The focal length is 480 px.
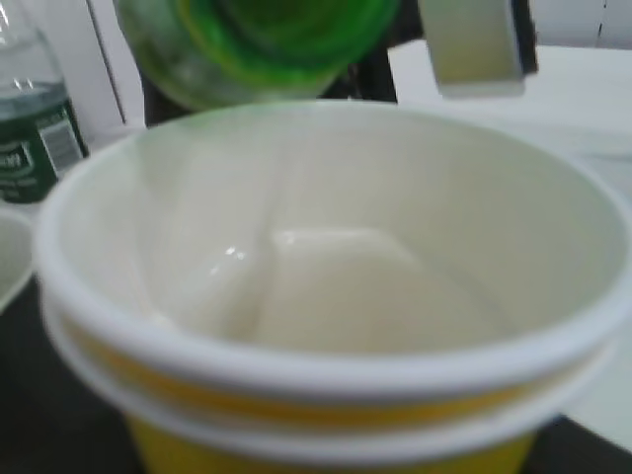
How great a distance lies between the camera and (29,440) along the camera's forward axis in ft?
0.406

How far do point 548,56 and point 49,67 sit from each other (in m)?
0.493

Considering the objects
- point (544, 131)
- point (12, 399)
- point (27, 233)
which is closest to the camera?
point (12, 399)

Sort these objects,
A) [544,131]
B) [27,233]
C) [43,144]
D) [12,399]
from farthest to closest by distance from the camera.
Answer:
[544,131], [43,144], [27,233], [12,399]

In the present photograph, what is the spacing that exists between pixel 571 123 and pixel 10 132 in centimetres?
38.8

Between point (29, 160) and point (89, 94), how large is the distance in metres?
0.163

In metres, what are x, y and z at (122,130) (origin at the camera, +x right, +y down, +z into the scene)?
(-0.176, -0.082, 0.444)

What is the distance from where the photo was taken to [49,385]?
0.126m

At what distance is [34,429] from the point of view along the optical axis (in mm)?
124

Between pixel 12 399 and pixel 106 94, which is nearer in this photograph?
pixel 12 399

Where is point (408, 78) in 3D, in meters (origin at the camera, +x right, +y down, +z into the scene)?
(0.097, -0.149, 0.512)

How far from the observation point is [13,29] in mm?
278

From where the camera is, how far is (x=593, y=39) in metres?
0.630

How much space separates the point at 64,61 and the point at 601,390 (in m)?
0.425

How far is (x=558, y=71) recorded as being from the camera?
49.3 centimetres

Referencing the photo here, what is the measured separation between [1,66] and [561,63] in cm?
50.2

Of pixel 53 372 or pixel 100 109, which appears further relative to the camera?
pixel 100 109

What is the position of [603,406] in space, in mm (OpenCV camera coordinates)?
(103, 67, 176)

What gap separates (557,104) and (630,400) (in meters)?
0.308

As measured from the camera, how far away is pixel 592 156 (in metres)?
0.337

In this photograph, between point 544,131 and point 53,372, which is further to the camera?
point 544,131

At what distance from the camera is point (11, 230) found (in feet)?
0.527

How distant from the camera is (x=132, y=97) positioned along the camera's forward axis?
46.6cm
